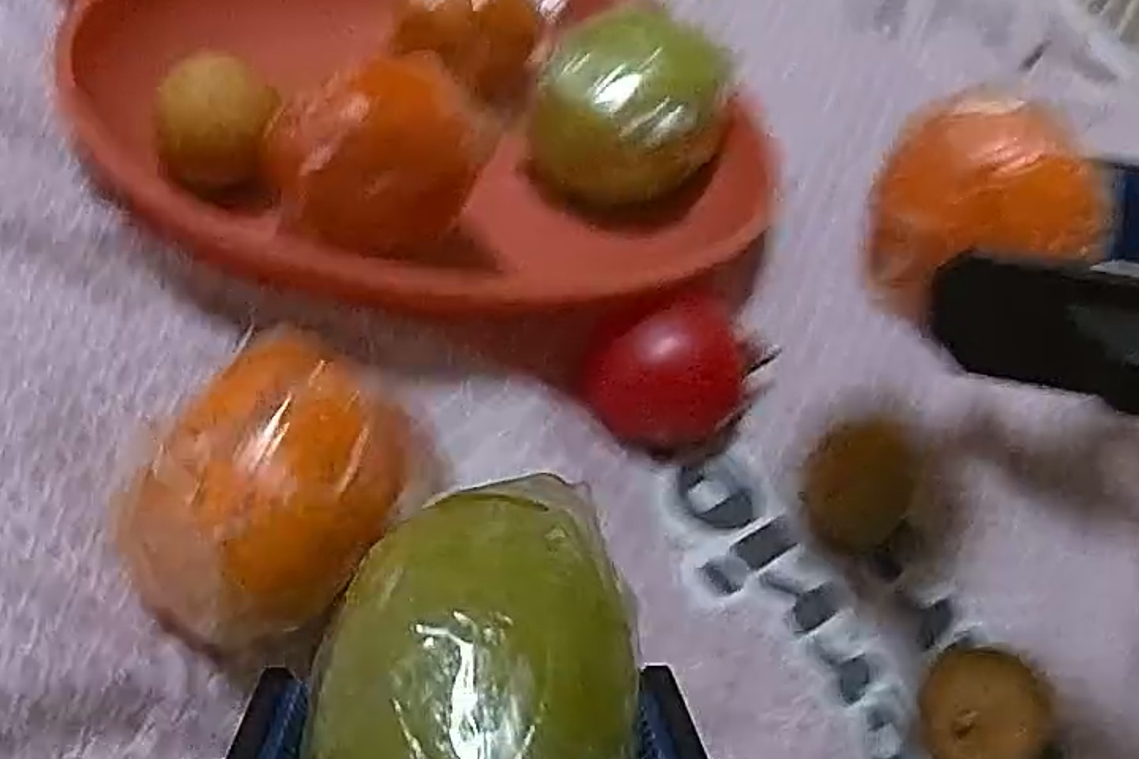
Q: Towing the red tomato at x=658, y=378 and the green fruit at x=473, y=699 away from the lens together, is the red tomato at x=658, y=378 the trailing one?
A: no
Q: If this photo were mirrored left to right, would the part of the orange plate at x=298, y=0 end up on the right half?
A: yes
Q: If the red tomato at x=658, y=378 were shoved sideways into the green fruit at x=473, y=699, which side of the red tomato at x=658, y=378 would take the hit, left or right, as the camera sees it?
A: left
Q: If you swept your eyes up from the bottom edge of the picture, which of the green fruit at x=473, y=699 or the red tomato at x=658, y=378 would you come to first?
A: the green fruit
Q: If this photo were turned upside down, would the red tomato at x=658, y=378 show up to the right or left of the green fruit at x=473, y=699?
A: left
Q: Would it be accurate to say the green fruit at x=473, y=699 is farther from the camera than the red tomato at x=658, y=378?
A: no
